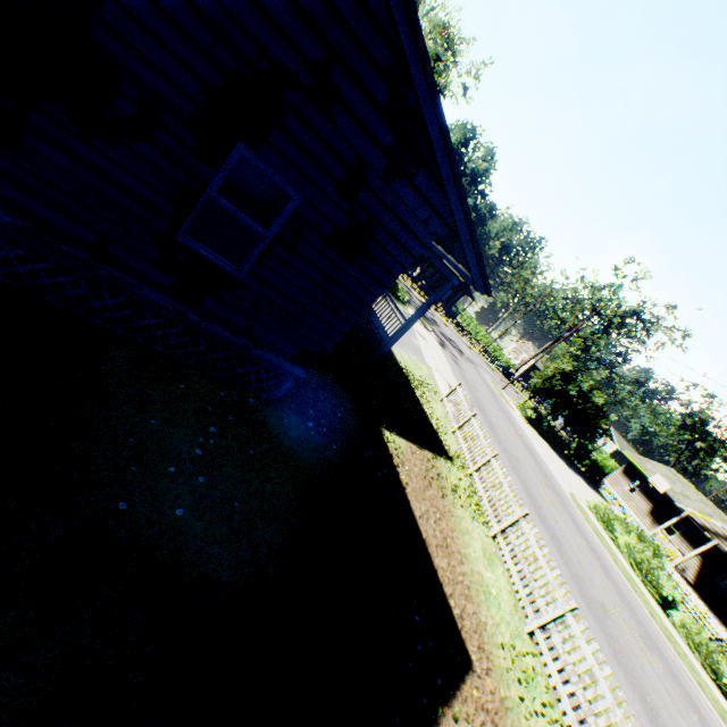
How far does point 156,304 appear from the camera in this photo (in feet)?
18.7

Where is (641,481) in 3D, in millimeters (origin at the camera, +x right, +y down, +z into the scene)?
(27602, 11684, 36125)

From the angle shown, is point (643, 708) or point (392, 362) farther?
point (392, 362)

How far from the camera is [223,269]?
553 centimetres

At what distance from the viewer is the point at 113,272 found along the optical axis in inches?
199

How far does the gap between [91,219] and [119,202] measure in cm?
44

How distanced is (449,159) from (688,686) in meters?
20.4

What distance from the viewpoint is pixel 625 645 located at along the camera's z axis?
1185 centimetres

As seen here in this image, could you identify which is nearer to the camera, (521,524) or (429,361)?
(521,524)

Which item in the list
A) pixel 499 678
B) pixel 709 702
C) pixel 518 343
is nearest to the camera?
pixel 499 678

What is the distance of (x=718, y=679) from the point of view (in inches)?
635

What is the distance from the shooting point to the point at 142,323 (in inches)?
228

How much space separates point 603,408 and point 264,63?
134 ft

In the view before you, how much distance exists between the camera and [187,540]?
426 centimetres

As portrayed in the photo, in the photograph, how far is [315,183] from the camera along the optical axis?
512 centimetres

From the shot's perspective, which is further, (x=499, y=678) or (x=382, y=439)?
(x=382, y=439)

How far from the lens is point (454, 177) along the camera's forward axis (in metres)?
4.97

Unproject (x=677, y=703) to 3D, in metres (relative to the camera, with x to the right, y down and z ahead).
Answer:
(9.96, 10.79, 11.52)

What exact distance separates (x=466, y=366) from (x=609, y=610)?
69.4 feet

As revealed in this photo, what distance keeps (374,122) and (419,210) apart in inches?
55.9

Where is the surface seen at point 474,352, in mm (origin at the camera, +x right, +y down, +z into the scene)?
(14615, -1424, 47969)

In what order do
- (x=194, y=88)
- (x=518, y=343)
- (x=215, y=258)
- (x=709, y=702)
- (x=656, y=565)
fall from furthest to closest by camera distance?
(x=518, y=343)
(x=656, y=565)
(x=709, y=702)
(x=215, y=258)
(x=194, y=88)

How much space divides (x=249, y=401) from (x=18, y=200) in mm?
4191
